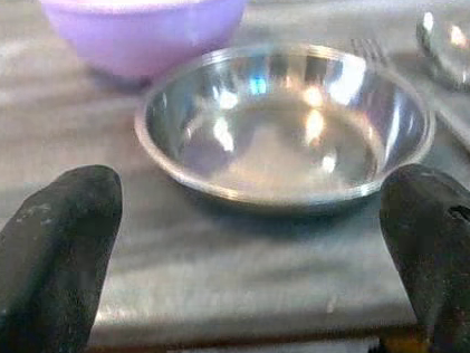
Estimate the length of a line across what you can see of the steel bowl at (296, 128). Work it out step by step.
Real size ≈ 13.4 cm
Endpoints: (135, 128), (434, 128)
Size in the image = 434 − 135 = 299 px
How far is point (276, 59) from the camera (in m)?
0.27
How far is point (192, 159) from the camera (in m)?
0.23
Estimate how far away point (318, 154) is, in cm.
23.3
